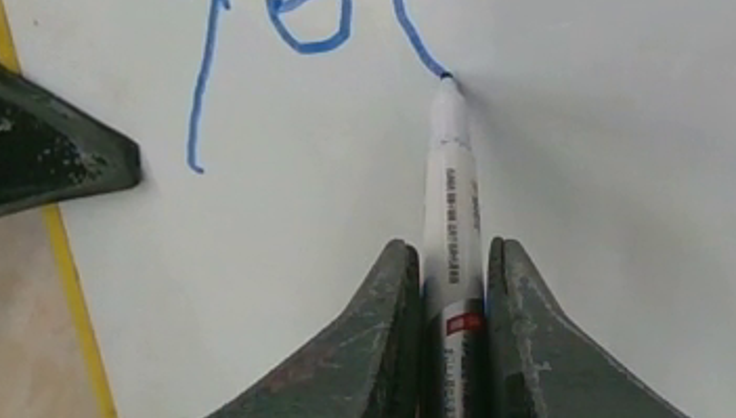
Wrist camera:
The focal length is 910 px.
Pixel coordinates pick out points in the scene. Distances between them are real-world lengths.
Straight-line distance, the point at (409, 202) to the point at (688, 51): 79 mm.
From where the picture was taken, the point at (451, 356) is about 108 mm away.
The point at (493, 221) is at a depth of 215 mm.
